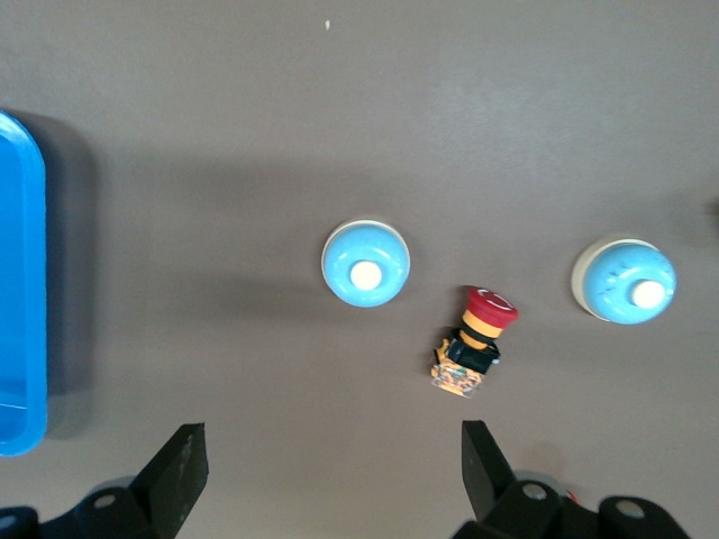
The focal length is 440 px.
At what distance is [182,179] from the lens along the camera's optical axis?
0.310 m

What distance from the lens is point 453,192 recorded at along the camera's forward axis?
0.311 m

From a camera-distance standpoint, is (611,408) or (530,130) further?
(611,408)

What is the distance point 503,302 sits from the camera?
314 mm

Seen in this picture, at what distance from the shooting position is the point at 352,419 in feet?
1.188

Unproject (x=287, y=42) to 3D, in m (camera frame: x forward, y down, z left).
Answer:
(0.286, -0.152, 0.050)

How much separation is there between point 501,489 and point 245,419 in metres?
0.293

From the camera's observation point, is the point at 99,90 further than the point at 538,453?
No

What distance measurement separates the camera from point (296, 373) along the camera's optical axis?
351mm

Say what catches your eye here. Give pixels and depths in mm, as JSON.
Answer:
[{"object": "blue bell", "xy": [365, 264], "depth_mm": 284}, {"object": "red-capped push button", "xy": [472, 343], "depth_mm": 317}]

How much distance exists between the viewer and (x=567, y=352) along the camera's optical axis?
0.345 metres

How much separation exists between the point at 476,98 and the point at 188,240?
230mm

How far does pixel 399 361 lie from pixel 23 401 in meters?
0.310

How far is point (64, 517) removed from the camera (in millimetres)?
104

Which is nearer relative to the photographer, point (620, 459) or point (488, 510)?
point (488, 510)

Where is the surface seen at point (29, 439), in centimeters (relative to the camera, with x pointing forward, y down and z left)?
(33.3, 13.0, 25.7)

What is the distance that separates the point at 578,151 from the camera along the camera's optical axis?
0.303 meters

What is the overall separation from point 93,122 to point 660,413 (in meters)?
0.492
